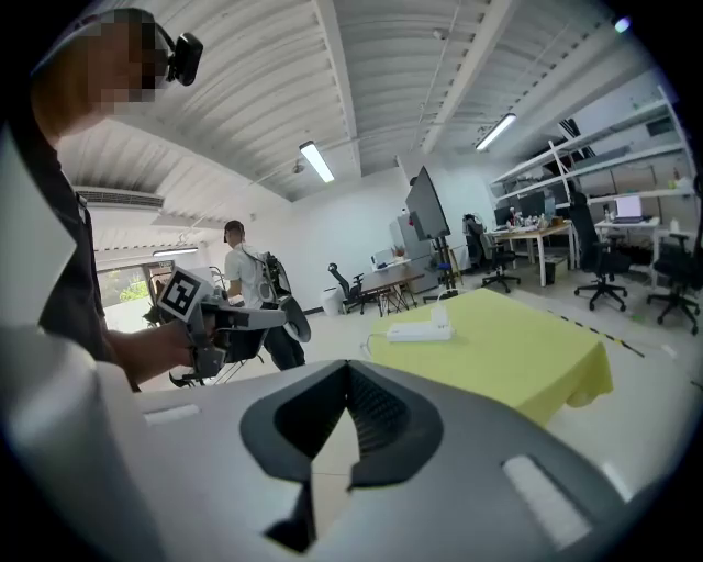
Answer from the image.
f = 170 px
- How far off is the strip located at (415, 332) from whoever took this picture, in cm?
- 52.7 cm
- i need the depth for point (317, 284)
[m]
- 3.872 m
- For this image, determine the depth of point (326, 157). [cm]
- 255.0 cm
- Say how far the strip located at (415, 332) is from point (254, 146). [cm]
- 270.7 cm
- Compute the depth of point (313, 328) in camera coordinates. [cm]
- 306.5 cm
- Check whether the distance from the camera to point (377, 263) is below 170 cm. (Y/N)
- N
